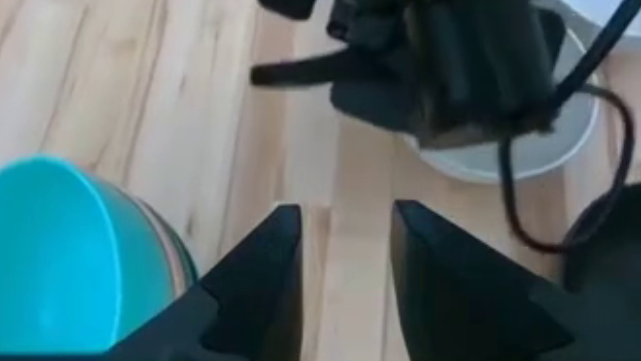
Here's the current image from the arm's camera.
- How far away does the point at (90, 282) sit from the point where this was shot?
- approx. 322 mm
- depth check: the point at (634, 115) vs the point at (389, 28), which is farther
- the point at (634, 115)
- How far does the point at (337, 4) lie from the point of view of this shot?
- approx. 376 mm
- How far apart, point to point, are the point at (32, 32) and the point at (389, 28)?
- approx. 337 mm
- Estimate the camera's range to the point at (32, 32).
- approx. 515 mm
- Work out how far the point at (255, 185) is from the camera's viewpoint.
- approx. 483 mm
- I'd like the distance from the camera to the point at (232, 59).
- approx. 518 mm
